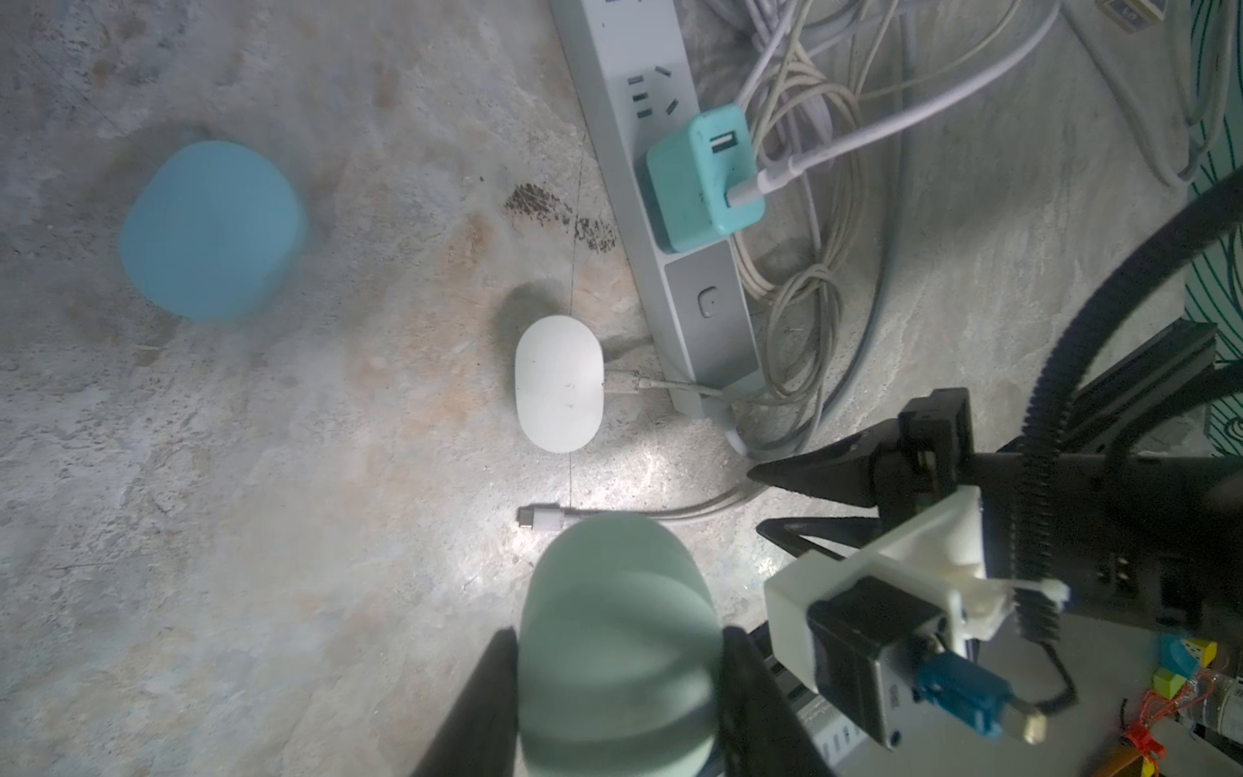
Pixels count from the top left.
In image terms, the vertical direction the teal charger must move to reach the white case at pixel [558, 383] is down.
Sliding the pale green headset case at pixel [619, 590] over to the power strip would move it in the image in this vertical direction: up.
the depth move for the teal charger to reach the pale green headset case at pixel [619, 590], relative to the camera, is closer
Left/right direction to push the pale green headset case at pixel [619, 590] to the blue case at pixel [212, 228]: left.
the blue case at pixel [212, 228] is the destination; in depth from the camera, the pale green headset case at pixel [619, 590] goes farther
